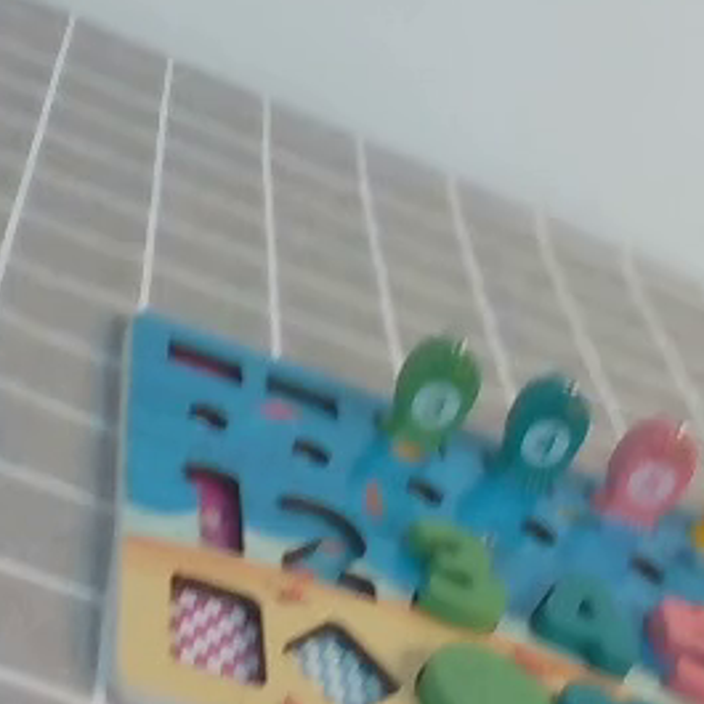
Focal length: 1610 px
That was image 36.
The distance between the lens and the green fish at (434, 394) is 0.500 meters.
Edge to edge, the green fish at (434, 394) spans 0.024 meters.
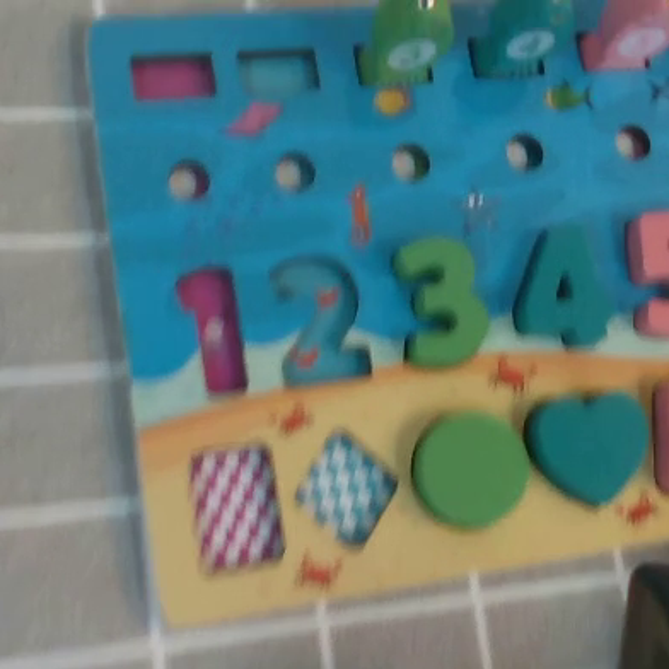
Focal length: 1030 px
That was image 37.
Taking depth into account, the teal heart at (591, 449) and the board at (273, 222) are 0.118 meters apart.
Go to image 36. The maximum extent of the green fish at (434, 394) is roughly 0.041 meters.
